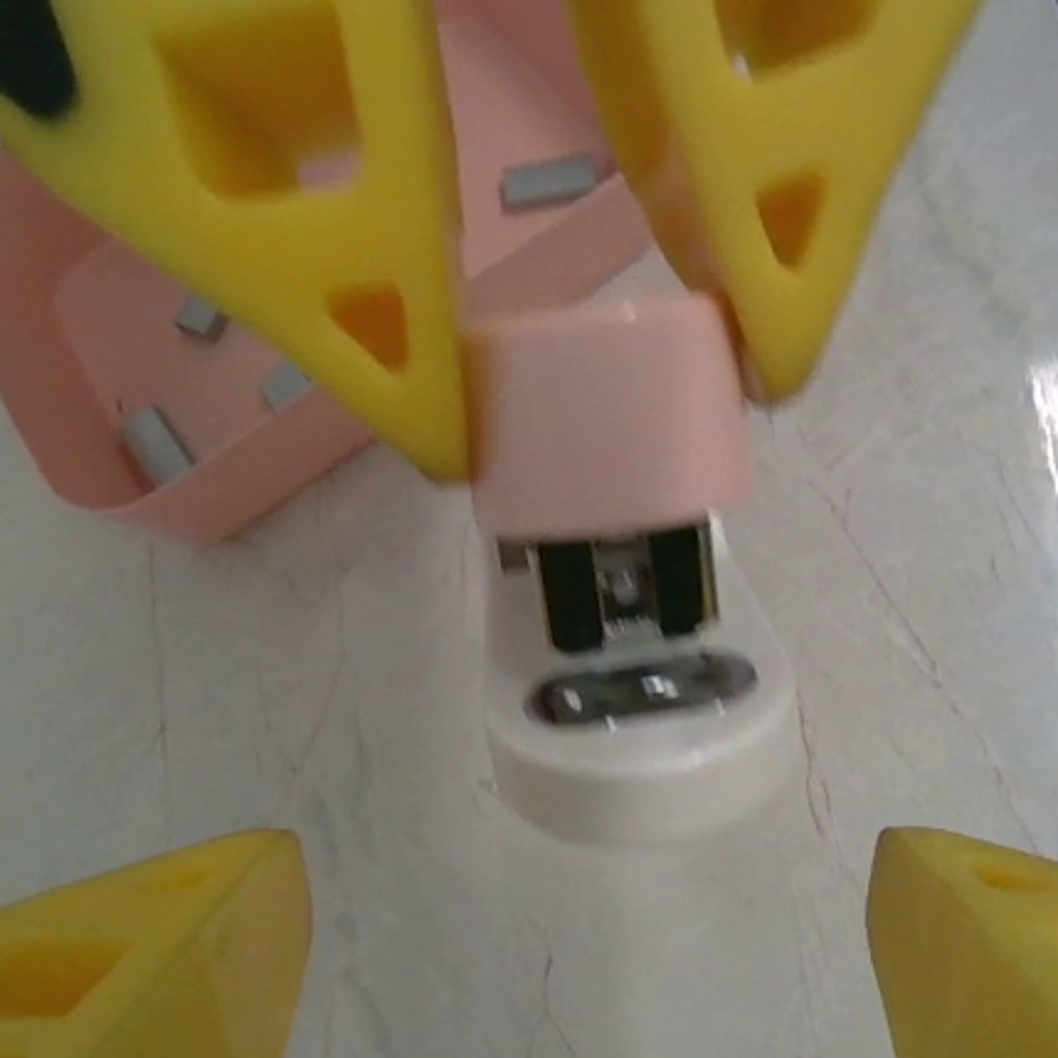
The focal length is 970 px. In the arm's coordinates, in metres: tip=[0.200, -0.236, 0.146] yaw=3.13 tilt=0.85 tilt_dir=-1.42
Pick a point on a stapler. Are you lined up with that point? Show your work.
Stapler: at (607, 403)
Where the gripper would land, going straight down: (588, 882)
Offset right in the image ≈ 0.009 m
Offset up in the image ≈ 0.030 m
Image right, in the arm's axes = (cos(yaw), sin(yaw)) = (cos(3.13), sin(3.13)) = (-1.000, 0.012)
Image up, in the arm's axes = (-sin(yaw), cos(yaw)) = (-0.012, -1.000)
Move = offset right · image right + offset up · image up = 0.009 · (-1.000, 0.012) + 0.030 · (-0.012, -1.000) = (-0.009, -0.030) m
New position = tip + move = (0.200, -0.236) + (-0.009, -0.030) = (0.191, -0.266) m
Distance to move = √((-0.009)² + (-0.030)²) = 0.031 m
Lined up (within 0.02 m)? 0.031 ≥ 0.02, so no
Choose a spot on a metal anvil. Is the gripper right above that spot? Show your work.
Metal anvil: at (644, 699)
Where the gripper would land, going straight down: (588, 882)
Offset right in the image ≈ 0.008 m
Offset up in the image ≈ 0.014 m
Image right, in the arm's axes = (cos(yaw), sin(yaw)) = (cos(3.13), sin(3.13)) = (-1.000, 0.012)
Image up, in the arm's axes = (-sin(yaw), cos(yaw)) = (-0.012, -1.000)
Move = offset right · image right + offset up · image up = 0.008 · (-1.000, 0.012) + 0.014 · (-0.012, -1.000) = (-0.008, -0.014) m
New position = tip + move = (0.200, -0.236) + (-0.008, -0.014) = (0.192, -0.250) m
Distance to move = √((-0.008)² + (-0.014)²) = 0.016 m
Lined up (within 0.02 m)? 0.016 < 0.02, so yes
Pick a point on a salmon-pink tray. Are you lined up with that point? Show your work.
Salmon-pink tray: at (16, 255)
Where the gripper would land, going straight down: (588, 882)
Offset right in the image ≈ -0.192 m
Offset up in the image ≈ 0.181 m
Image right, in the arm's axes = (cos(yaw), sin(yaw)) = (cos(3.13), sin(3.13)) = (-1.000, 0.012)
Image up, in the arm's axes = (-sin(yaw), cos(yaw)) = (-0.012, -1.000)
Move = offset right · image right + offset up · image up = -0.192 · (-1.000, 0.012) + 0.181 · (-0.012, -1.000) = (0.190, -0.183) m
New position = tip + move = (0.200, -0.236) + (0.190, -0.183) = (0.390, -0.419) m
Distance to move = √(0.190² + (-0.183)²) = 0.264 m
Lined up (within 0.02 m)? 0.264 ≥ 0.02, so no
